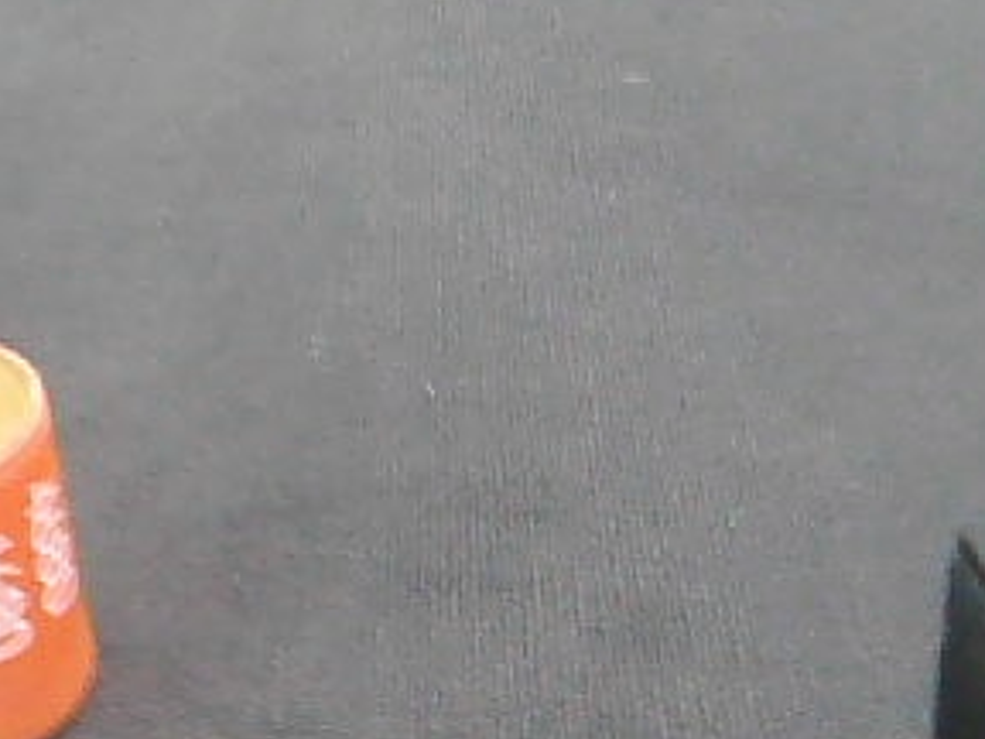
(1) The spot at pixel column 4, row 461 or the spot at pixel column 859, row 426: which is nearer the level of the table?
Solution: The spot at pixel column 859, row 426.
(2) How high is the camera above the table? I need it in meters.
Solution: Around 0.303 meters.
